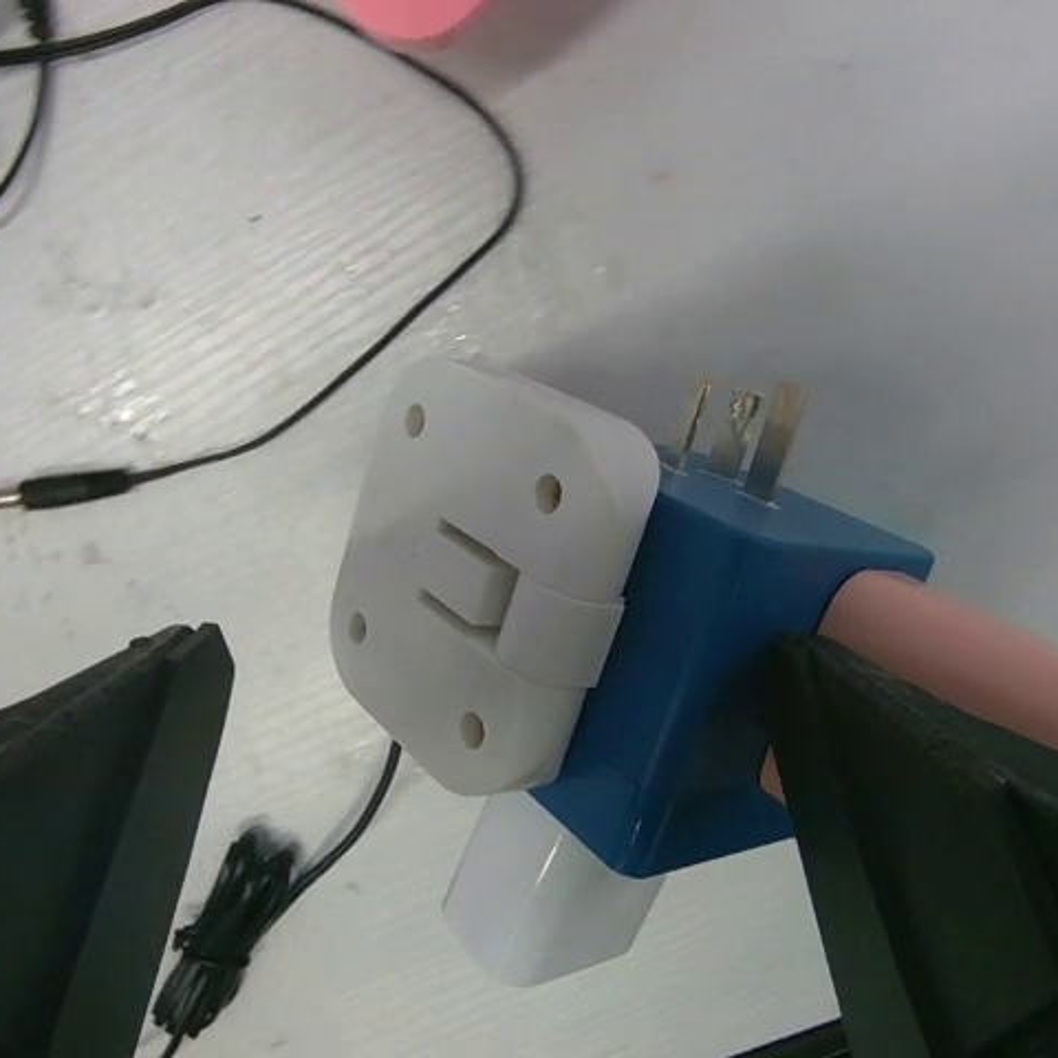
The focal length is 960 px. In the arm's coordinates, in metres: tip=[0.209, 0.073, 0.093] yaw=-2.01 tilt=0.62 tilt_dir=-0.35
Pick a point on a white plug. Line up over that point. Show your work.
White plug: at (514, 479)
Spot straight below the gripper: (493, 637)
Error right in the image ~ 0.003 m
Error up in the image ~ 0.025 m
Image right, in the arm's axes = (cos(yaw), sin(yaw)) = (cos(-2.01), sin(-2.01)) = (-0.425, -0.905)
Image up, in the arm's axes = (-sin(yaw), cos(yaw)) = (0.905, -0.425)
Move = error right * image right + error up * image up = 0.003 * (-0.425, -0.905) + 0.025 * (0.905, -0.425) = (0.021, -0.013) m
Goal = tip + move = (0.209, 0.073) + (0.021, -0.013) = (0.230, 0.060) m
Distance to move = sqrt(0.021**2 + (-0.013)**2) = 0.025 m
Already lined up (within 0.02 m)? 0.025 >= 0.02, so no
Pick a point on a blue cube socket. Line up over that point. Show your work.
Blue cube socket: at (748, 560)
Spot straight below the gripper: (493, 637)
Error right in the image ~ 0.038 m
Error up in the image ~ 0.016 m
Image right, in the arm's axes = (cos(yaw), sin(yaw)) = (cos(-2.01), sin(-2.01)) = (-0.425, -0.905)
Image up, in the arm's axes = (-sin(yaw), cos(yaw)) = (0.905, -0.425)
Move = error right * image right + error up * image up = 0.038 * (-0.425, -0.905) + 0.016 * (0.905, -0.425) = (-0.002, -0.041) m
Goal = tip + move = (0.209, 0.073) + (-0.002, -0.041) = (0.207, 0.032) m
Distance to move = sqrt((-0.002)**2 + (-0.041)**2) = 0.041 m
Already lined up (within 0.02 m)? 0.041 >= 0.02, so no
